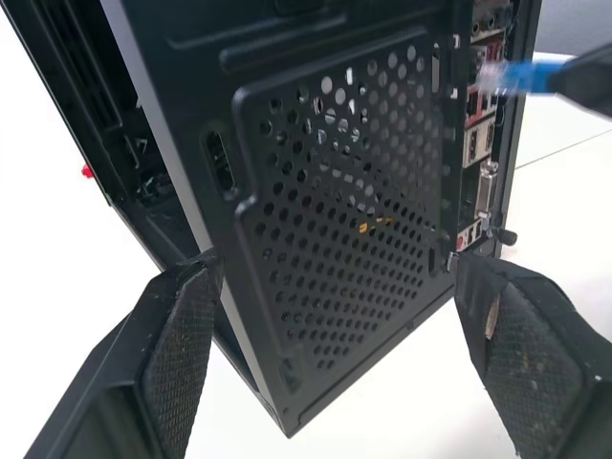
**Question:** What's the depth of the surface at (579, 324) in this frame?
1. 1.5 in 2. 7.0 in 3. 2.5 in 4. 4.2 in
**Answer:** 3

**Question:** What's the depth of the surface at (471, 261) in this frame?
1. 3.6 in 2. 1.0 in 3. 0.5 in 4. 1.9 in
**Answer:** 1

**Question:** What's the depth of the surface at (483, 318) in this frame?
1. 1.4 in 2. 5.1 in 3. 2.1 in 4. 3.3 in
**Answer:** 4

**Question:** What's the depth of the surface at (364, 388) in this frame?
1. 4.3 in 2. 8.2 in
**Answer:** 2

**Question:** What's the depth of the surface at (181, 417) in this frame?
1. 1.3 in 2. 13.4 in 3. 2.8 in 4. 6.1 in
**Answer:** 3

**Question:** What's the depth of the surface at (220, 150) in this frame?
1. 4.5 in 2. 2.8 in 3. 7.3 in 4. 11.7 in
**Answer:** 1

